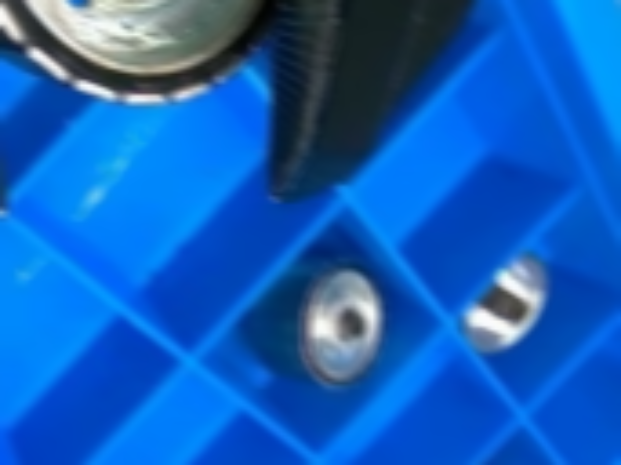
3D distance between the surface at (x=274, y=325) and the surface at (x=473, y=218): 69 mm
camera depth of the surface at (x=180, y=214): 198 mm
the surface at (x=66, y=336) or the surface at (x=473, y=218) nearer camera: the surface at (x=66, y=336)
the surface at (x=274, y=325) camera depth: 203 mm
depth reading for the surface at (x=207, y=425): 229 mm
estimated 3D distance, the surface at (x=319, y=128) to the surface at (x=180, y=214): 118 mm
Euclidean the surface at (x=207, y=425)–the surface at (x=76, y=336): 55 mm
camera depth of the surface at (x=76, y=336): 197 mm
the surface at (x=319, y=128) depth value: 85 mm
